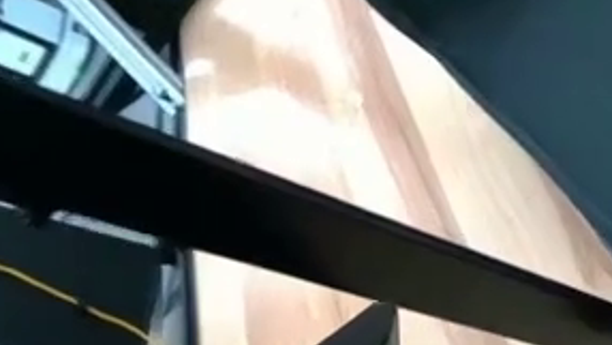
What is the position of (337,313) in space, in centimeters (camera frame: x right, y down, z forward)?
(1.5, 6.4, 31.5)

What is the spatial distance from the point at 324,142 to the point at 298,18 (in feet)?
0.398

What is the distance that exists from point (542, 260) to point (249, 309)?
0.200m

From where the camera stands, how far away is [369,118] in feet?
1.155

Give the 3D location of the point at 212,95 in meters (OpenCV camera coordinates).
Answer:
(-0.066, -0.057, 0.547)

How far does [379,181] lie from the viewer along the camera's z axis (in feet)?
1.059

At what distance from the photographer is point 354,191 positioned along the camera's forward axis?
0.339 metres

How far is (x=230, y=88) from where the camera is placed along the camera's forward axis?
0.523m

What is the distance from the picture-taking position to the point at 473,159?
0.272 metres

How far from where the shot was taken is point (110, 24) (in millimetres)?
607

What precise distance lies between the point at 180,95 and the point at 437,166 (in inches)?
13.68

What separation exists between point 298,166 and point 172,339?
0.473 ft

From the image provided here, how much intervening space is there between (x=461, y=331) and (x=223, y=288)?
0.672ft

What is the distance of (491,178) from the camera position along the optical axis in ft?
0.851

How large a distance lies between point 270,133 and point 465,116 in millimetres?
180

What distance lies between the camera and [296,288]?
35.1cm

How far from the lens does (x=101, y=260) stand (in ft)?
9.087

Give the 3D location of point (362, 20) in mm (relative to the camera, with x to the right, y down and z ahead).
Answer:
(33, -85, 394)
